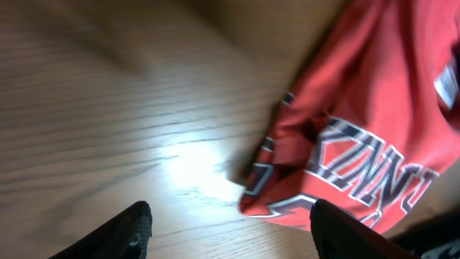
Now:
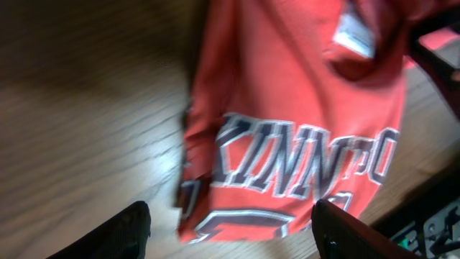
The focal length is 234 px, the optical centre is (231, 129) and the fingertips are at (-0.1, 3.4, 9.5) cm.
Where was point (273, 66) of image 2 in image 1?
[391, 92]
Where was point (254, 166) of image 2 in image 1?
[343, 167]
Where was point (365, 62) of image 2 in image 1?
[446, 111]
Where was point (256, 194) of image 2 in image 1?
[336, 191]
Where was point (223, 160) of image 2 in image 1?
[321, 154]
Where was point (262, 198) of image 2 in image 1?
[339, 195]
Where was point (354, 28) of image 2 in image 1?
[448, 80]
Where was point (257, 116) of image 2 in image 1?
[363, 127]
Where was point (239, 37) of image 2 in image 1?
[367, 58]
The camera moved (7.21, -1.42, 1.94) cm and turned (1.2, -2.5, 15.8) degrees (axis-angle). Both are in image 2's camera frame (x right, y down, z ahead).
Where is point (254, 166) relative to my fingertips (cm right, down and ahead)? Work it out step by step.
In image 1: (343, 167)
Lens distortion: small
Without the rotation = (343, 167) rotated by (-1.2, 2.5, -15.8) degrees = (363, 139)
Shift in x = 363 - 254 = 109 px
Pixels from centre = 363 - 231 = 132 px
Depth = (focal length * move right - pixels from centre * move ahead) / shift = (234 * 7.21 - 132 * 1.94) / 109 = (1687.14 - 256.08) / 109 = 1431.06 / 109 = 13.1 cm
Right of the camera = (x - centre x) * depth / focal length = (254 - 231) * 13.1 / 234 = 1.3 cm
Down from the camera = (y - centre y) * depth / focal length = (166 - 129) * 13.1 / 234 = 2.1 cm
Offset = (right, down, depth) - fingertips = (1.3, 2.1, 13.1) - (-0.1, 3.4, 9.5) = (1.4, -1.3, 3.6) cm
Between the fingers? no
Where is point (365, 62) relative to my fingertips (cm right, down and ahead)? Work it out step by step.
In image 1: (446, 111)
Lens distortion: small
Without the rotation = (446, 111) rotated by (-1.2, 2.5, -15.8) degrees = (451, 54)
Shift in x = 451 - 365 = 86 px
Pixels from centre = 451 - 231 = 220 px
Depth = (focal length * move right - pixels from centre * move ahead) / shift = (234 * 7.21 - 220 * 1.94) / 86 = (1687.14 - 426.8) / 86 = 1260.34 / 86 = 14.7 cm
Right of the camera = (x - centre x) * depth / focal length = (365 - 231) * 14.7 / 234 = 8.4 cm
Down from the camera = (y - centre y) * depth / focal length = (62 - 129) * 14.7 / 234 = -4.2 cm
Offset = (right, down, depth) - fingertips = (8.4, -4.2, 14.7) - (-0.1, 3.4, 9.5) = (8.5, -7.6, 5.2) cm
Between the fingers? no
